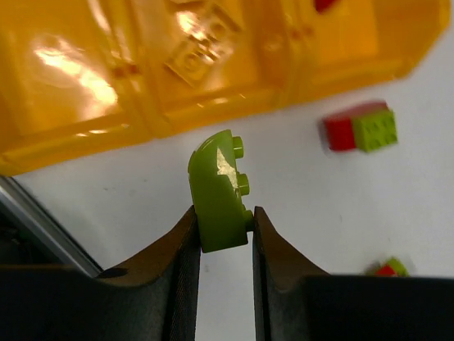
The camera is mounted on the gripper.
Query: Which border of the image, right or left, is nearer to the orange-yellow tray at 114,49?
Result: left
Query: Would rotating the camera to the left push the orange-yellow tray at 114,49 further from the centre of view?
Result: no
